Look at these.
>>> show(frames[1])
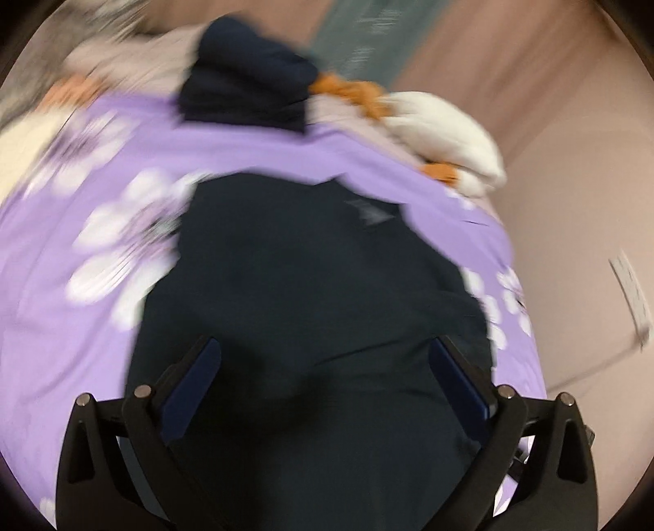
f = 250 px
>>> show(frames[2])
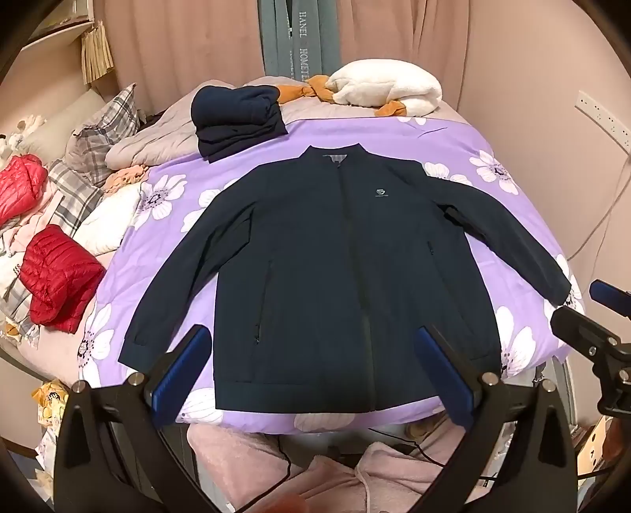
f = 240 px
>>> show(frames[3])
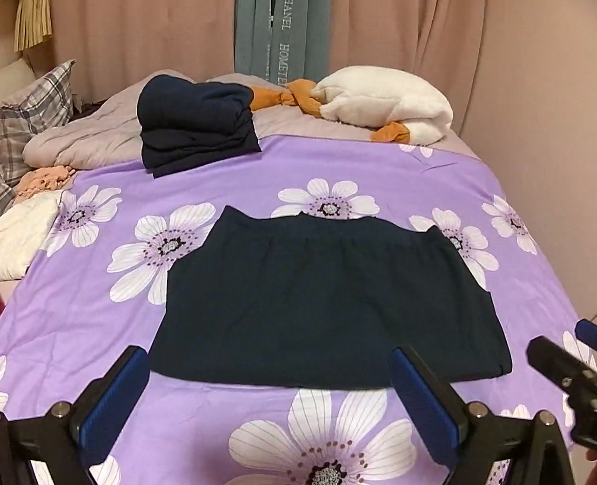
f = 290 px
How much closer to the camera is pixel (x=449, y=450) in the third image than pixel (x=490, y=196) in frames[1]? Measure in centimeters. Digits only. 123.8
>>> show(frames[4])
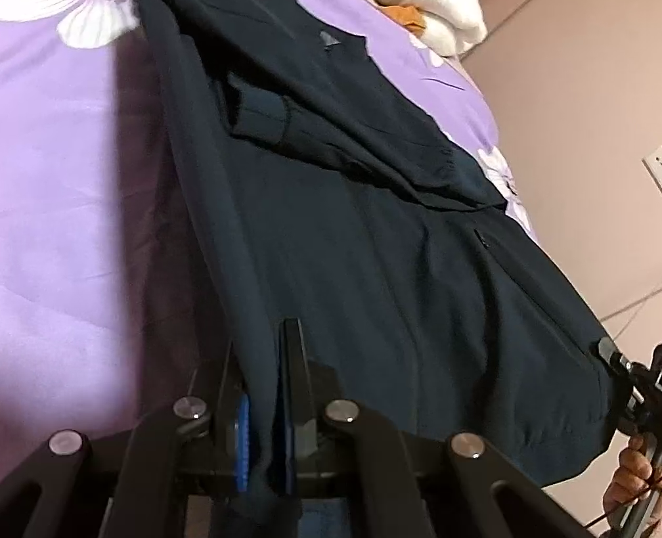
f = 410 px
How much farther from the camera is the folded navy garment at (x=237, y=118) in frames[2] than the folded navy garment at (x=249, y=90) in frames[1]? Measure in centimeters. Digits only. 28.1
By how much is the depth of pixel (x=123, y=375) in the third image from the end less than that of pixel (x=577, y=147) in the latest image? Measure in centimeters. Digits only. 84.6
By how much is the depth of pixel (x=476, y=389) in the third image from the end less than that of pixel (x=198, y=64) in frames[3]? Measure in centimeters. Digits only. 110.4
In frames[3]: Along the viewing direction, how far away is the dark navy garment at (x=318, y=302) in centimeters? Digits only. 40.0
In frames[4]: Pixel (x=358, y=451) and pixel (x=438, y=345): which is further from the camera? pixel (x=438, y=345)
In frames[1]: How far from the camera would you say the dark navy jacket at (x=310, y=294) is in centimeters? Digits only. 28.8
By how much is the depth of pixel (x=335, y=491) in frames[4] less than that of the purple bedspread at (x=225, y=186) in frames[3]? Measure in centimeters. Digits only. 57.9
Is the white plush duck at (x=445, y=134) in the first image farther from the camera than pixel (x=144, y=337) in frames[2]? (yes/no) Yes.
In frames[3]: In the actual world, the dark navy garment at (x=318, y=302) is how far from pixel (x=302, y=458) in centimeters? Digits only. 21.4
